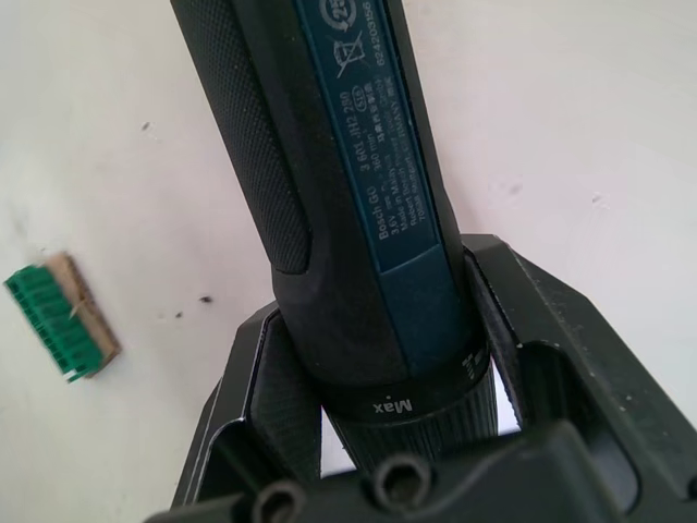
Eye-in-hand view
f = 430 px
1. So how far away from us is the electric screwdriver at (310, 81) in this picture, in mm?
57
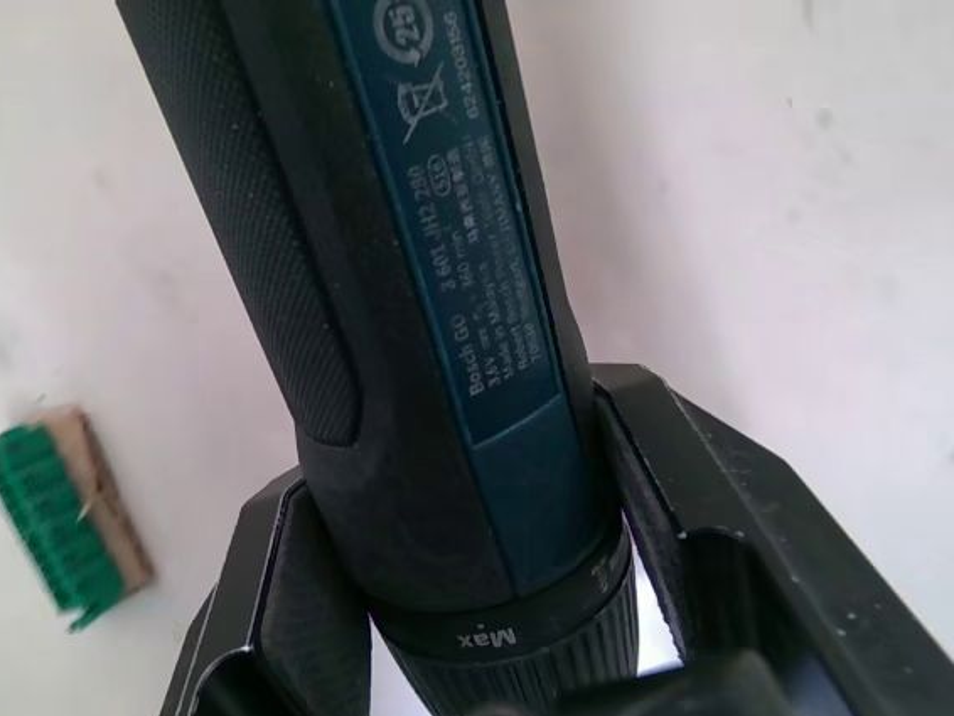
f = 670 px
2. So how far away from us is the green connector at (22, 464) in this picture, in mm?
135
